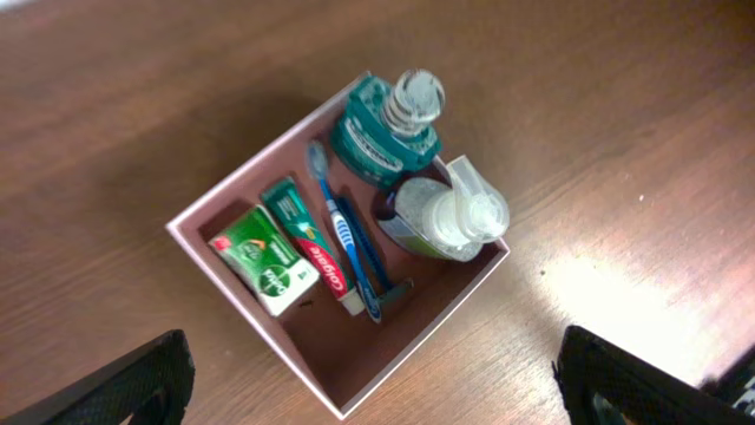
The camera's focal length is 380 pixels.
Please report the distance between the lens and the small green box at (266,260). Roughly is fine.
Around 338 mm
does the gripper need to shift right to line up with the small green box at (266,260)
No
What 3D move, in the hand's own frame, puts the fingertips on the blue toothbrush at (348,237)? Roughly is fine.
29 mm to the left, 116 mm down and 259 mm forward
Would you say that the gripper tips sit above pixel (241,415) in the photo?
Yes
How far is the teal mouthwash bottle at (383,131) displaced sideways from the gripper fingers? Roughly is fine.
5 mm to the right
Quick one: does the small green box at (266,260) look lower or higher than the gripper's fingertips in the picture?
Higher
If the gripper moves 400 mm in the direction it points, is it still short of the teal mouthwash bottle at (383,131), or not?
No
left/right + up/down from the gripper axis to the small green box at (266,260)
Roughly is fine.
99 mm to the left and 114 mm down
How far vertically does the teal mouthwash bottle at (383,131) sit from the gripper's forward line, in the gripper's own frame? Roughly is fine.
7 mm up
